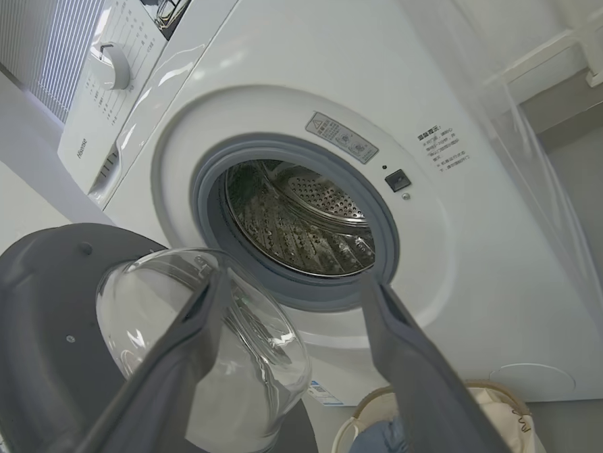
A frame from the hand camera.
Seen from the camera, the spot at pixel (432,168) lies at a depth of 32.7 centimeters.
In this image, the spot at pixel (566,186) is behind the spot at pixel (216,36) by roughly 47.1 centimeters.
The camera is separated from the spot at pixel (337,0) by 26.3 centimeters.
Between the spot at pixel (508,175) and the spot at pixel (560,9), the more distant from the lens is the spot at pixel (560,9).
The camera depth at the spot at pixel (232,245) is 57.7 centimeters.
The spot at pixel (566,186) and the spot at pixel (432,168) are 68.0 centimeters apart.
